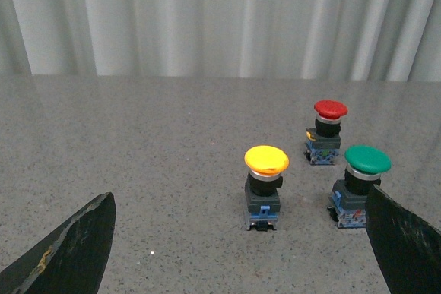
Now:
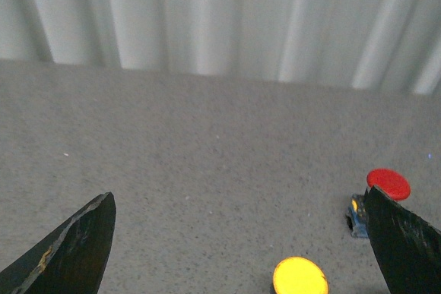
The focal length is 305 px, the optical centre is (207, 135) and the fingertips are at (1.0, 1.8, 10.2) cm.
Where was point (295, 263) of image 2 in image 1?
[261, 148]
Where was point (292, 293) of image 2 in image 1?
[260, 163]
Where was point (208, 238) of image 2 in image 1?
[188, 175]
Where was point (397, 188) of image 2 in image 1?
[337, 108]
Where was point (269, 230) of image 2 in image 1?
[241, 166]
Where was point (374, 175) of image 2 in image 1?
[319, 104]
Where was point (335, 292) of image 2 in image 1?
[300, 198]
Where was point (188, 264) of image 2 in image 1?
[171, 192]
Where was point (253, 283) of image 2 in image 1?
[230, 199]
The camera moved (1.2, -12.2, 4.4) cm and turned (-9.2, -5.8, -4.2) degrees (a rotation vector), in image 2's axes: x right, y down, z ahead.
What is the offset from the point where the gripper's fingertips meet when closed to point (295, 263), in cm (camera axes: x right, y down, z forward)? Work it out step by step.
Same point in image 1: (261, 148)
Lens distortion: small
Without the rotation = (261, 148) rotated by (9.2, 5.8, 4.2) degrees = (295, 104)
Disparity in y = 104 - 263 = -159 px
Pixels from centre = 104 - 135 = -31 px
Depth = (focal length * move down - pixels from centre * move ahead) / disparity = (305 * (-12.2) - (-31) * 4.4) / (-159) = (-3721 - (-136.4)) / (-159) = -3584.6 / (-159) = 22.5 cm
Right of the camera = (x - centre x) * depth / focal length = (295 - 207) * 22.5 / 305 = 6.5 cm
Down from the camera = (y - centre y) * depth / focal length = (263 - 135) * 22.5 / 305 = 9.4 cm
Offset = (right, down, depth) - fingertips = (6.5, 9.4, 22.5) - (1.0, 1.8, 10.2) = (5.5, 7.6, 12.3) cm
If I closed now, would that point be between the fingertips? no
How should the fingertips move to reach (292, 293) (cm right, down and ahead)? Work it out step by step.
Same point in image 1: (260, 163)
Lens distortion: small
Without the rotation = (260, 163) rotated by (9.2, 5.8, 4.2) degrees = (292, 119)
Disparity in y = 119 - 293 = -174 px
Pixels from centre = 119 - 135 = -16 px
Depth = (focal length * move down - pixels from centre * move ahead) / disparity = (305 * (-12.2) - (-16) * 4.4) / (-174) = (-3721 - (-70.4)) / (-174) = -3650.6 / (-174) = 21.0 cm
Right of the camera = (x - centre x) * depth / focal length = (292 - 207) * 21.0 / 305 = 5.9 cm
Down from the camera = (y - centre y) * depth / focal length = (293 - 135) * 21.0 / 305 = 10.9 cm
Offset = (right, down, depth) - fingertips = (5.9, 10.9, 21.0) - (1.0, 1.8, 10.2) = (4.9, 9.1, 10.8) cm
If I closed now, would that point be between the fingertips? no
